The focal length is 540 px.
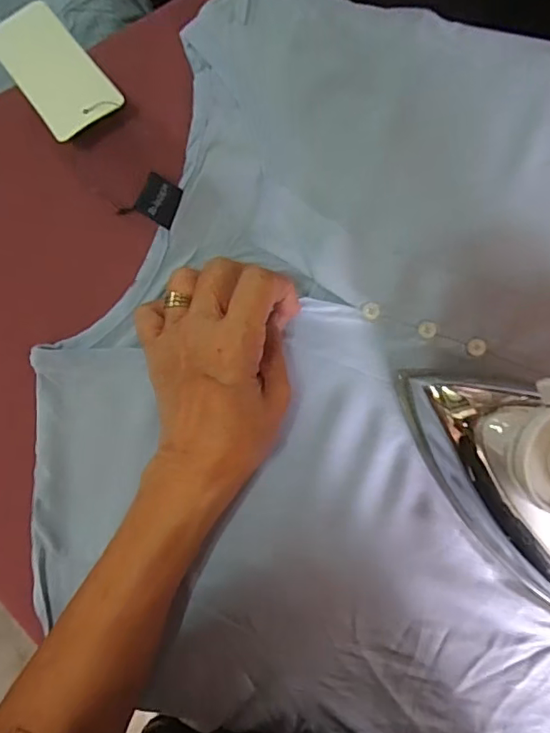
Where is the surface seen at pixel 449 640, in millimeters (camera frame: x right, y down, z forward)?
(110, 173, 340)

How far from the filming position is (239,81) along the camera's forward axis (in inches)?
13.38

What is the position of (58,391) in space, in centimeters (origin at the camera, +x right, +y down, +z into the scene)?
(-13.4, 1.6, 33.2)

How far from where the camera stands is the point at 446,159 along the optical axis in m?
0.340

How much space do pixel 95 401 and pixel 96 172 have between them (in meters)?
0.143

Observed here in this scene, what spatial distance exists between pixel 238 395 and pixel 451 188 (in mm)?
187

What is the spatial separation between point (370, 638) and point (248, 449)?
6.06 inches

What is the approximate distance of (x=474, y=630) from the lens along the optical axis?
33.9cm

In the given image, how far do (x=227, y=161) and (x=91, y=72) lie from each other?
9.8cm

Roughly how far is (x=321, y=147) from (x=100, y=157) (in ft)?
0.448

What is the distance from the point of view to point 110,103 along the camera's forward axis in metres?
0.322

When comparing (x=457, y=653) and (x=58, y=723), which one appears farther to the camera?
(x=457, y=653)

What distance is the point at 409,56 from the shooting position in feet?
1.117

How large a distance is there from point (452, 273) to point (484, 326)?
1.51 inches

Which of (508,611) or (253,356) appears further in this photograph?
(508,611)

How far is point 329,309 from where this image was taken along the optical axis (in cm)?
34.0

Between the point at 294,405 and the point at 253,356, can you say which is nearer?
the point at 253,356

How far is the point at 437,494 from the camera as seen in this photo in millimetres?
340

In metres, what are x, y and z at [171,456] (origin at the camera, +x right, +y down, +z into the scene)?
(-0.056, 0.049, 0.290)

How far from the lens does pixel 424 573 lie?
33.8 centimetres

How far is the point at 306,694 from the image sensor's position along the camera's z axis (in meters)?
0.335
